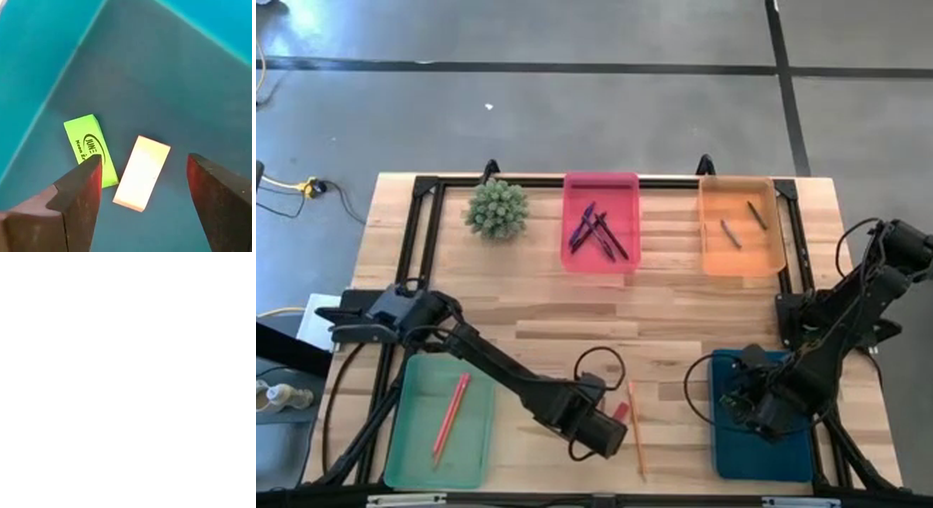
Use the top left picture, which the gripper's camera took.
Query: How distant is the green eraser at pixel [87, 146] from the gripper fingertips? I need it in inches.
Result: Roughly 1.9 inches
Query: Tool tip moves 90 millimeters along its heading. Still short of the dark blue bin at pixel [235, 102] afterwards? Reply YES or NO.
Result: NO
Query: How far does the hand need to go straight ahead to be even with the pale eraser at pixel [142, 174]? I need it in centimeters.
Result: Roughly 3.1 centimeters
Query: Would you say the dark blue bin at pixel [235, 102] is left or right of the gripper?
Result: Right
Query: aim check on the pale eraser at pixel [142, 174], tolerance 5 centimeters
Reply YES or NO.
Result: YES
